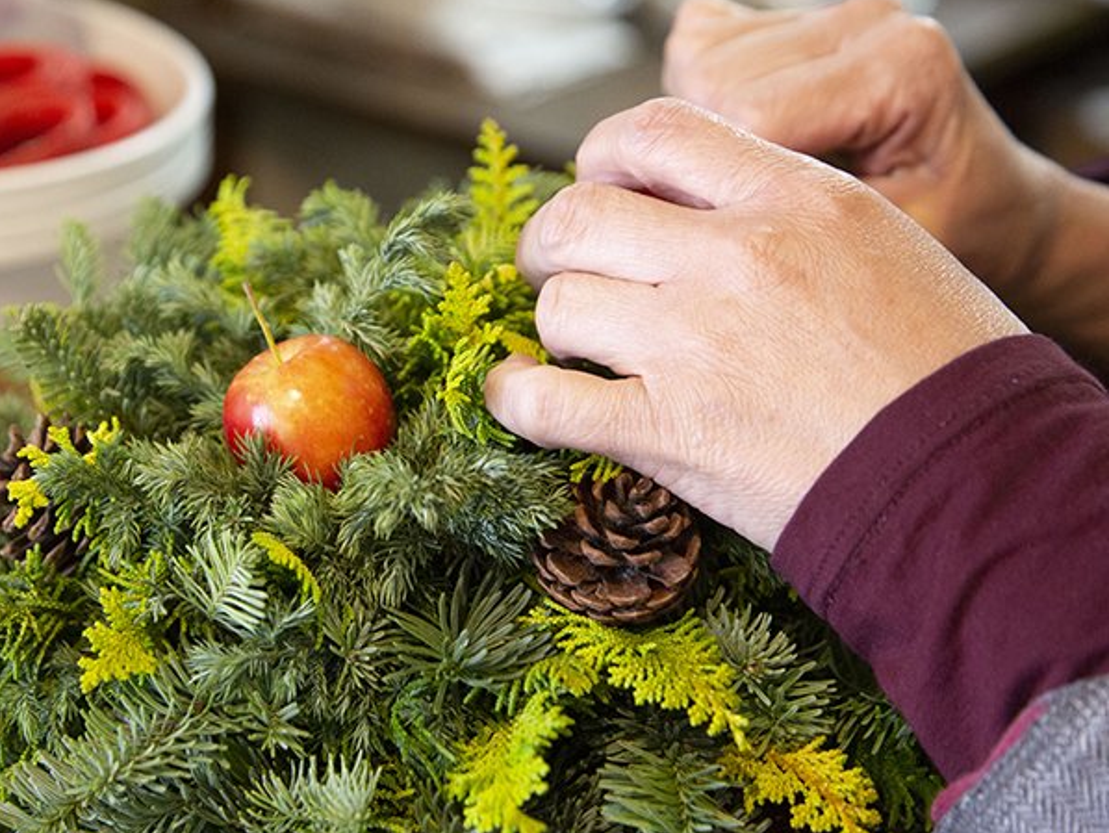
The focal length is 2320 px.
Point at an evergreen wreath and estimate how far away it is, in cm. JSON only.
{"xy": [308, 613], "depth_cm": 58.3}
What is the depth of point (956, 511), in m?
0.55
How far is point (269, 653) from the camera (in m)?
0.59
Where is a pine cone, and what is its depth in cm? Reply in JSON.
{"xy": [622, 551], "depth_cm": 58.3}
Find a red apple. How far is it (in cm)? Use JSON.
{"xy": [310, 405], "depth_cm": 60.6}
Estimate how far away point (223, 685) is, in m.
0.59
